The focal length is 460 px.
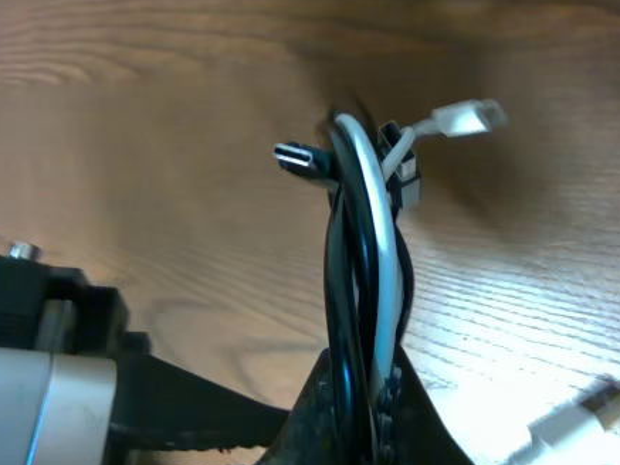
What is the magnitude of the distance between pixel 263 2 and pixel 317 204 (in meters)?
0.14

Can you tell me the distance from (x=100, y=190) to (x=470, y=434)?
391 millimetres

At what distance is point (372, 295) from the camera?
0.09 metres

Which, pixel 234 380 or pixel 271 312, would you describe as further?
pixel 234 380

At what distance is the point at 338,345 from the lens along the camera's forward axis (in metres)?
0.08

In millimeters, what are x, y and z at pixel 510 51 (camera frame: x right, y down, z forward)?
(93, -84, 205)

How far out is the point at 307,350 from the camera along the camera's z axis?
0.32 metres

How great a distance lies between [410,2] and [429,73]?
0.04 m

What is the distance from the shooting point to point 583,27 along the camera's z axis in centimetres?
18.5

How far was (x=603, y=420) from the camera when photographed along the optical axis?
7.91 inches

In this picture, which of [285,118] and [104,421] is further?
[285,118]

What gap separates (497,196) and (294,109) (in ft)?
0.46

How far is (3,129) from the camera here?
0.59m

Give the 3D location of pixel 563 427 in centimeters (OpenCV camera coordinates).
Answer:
(12.3, 9.5, 21.3)

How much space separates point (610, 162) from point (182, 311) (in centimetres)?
33.6

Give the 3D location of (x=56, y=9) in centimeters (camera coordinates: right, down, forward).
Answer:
(-24.7, -21.9, 46.7)

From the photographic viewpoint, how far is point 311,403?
0.07 meters

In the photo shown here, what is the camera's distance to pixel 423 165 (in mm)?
241

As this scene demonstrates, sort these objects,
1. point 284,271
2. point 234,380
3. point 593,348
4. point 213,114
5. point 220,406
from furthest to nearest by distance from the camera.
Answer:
point 234,380 → point 213,114 → point 284,271 → point 593,348 → point 220,406

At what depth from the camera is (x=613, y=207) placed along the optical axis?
0.613ft

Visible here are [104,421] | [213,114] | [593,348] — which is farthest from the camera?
[213,114]

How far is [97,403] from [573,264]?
200 mm
